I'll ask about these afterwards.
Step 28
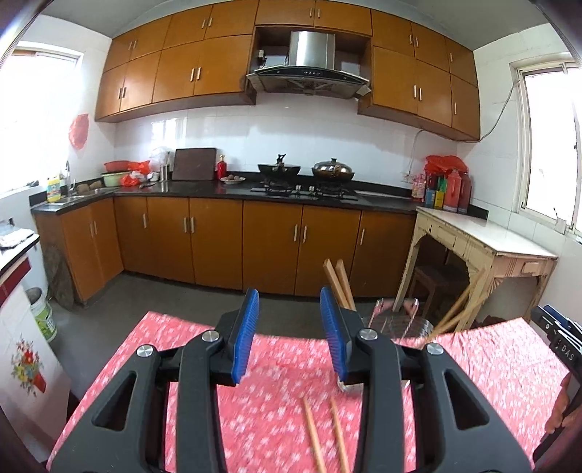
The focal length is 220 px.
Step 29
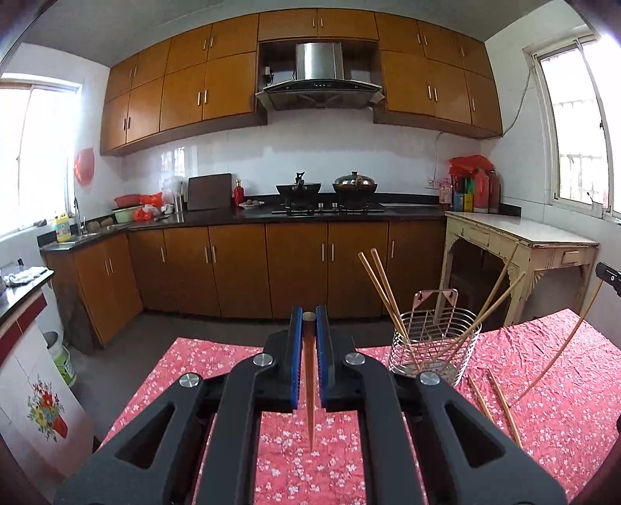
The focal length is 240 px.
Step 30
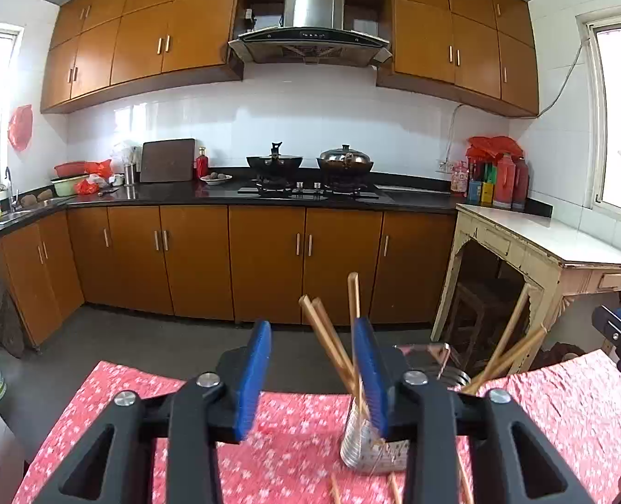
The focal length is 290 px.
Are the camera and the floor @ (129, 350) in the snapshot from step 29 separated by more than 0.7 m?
yes

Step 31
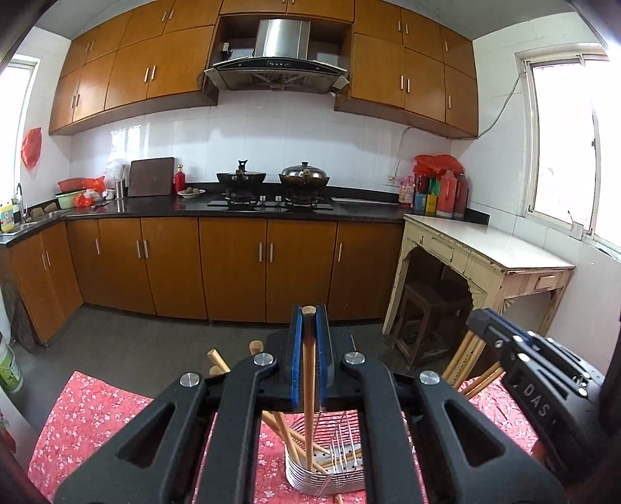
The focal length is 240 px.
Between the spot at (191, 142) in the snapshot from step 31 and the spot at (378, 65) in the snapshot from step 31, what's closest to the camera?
the spot at (378, 65) in the snapshot from step 31

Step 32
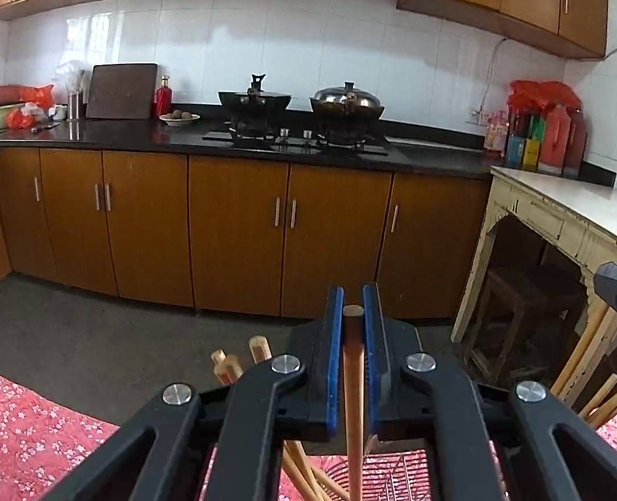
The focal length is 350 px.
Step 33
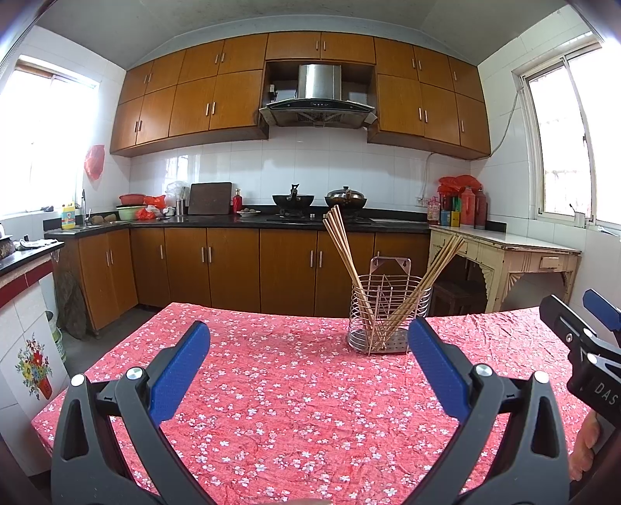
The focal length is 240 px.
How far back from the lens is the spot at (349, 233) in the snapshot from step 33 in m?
~1.50 m

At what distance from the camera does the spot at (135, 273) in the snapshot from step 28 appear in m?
~1.61 m

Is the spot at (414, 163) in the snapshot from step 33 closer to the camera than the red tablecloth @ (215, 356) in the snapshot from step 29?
no

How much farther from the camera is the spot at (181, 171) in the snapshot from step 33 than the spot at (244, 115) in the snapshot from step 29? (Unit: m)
0.55 m

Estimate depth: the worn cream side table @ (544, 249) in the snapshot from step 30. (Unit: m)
~0.66 m

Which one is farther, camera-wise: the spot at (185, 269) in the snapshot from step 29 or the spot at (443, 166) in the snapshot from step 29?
the spot at (443, 166) in the snapshot from step 29

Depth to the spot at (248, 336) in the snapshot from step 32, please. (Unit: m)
~1.41 m

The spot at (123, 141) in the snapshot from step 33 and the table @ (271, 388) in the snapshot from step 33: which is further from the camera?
the spot at (123, 141) in the snapshot from step 33

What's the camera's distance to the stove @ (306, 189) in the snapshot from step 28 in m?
~1.53 m

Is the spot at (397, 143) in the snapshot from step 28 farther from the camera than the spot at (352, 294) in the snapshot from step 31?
yes

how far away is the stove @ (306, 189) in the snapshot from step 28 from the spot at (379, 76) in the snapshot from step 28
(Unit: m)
~1.04 m

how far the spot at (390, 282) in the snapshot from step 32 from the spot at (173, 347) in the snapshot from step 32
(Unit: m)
~0.91 m

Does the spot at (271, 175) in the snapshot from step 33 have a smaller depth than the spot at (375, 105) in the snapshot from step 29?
no

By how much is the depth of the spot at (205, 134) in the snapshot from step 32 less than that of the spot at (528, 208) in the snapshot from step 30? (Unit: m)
0.20 m

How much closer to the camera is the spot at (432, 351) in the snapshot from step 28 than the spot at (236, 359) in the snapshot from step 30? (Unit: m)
0.03 m

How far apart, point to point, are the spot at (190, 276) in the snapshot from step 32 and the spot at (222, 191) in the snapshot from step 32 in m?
~0.40 m

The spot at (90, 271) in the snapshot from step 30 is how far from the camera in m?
~1.42 m

